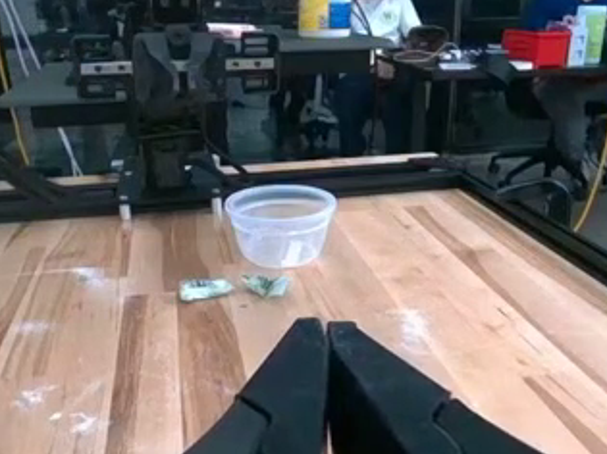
Question: Please verify whether the lens is less than 0.2 m from the spot at (552, 441).
Answer: no

Question: the spot at (565, 74) vs the spot at (405, 227), which is further away
Answer: the spot at (565, 74)

Question: Where along the depth axis is the spot at (56, 322), counting from the camera?
Answer: 0.483 m

Question: As seen in the photo, which lies farther from the camera: the spot at (351, 239) or the spot at (432, 106)?
Answer: the spot at (432, 106)

Question: What distance is there between the spot at (432, 106) and the spot at (565, 74)?
Answer: 0.785 m

Question: How far back from the lens is the spot at (130, 197)?
Answer: 0.709 m

Question: what is distance between the spot at (130, 197) and the spot at (56, 322)
Answer: 0.252 m

